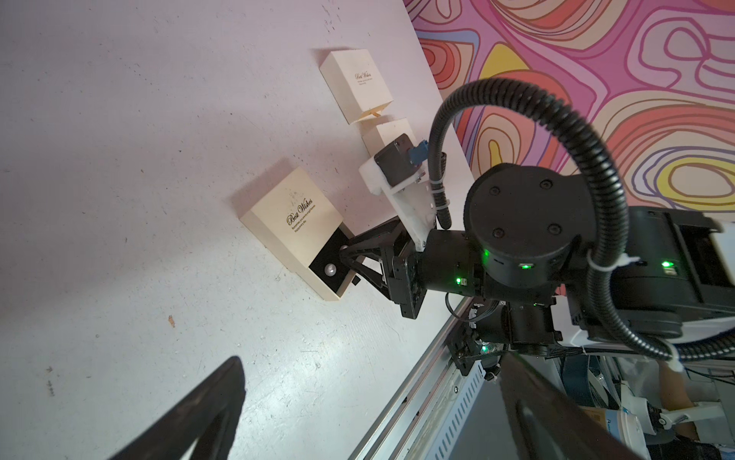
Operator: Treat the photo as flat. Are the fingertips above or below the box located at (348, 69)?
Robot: below
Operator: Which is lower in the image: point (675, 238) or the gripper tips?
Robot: the gripper tips
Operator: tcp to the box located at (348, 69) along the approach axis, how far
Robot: about 380 millimetres
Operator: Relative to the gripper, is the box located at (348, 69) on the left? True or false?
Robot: true
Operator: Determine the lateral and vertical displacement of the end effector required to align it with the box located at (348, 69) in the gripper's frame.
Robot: left 30 millimetres and up 109 millimetres
